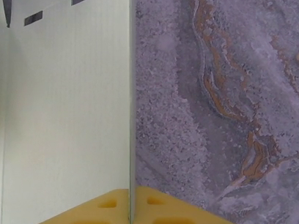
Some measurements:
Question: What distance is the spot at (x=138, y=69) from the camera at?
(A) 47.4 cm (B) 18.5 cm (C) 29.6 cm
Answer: B

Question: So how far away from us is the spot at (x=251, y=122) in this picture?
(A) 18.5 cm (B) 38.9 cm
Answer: A

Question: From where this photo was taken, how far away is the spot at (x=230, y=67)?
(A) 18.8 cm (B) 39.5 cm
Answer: A

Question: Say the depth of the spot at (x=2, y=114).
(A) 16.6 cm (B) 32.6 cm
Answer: A

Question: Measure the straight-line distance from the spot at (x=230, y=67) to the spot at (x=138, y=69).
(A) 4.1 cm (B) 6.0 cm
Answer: B

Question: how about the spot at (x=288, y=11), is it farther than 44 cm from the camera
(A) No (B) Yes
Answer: A

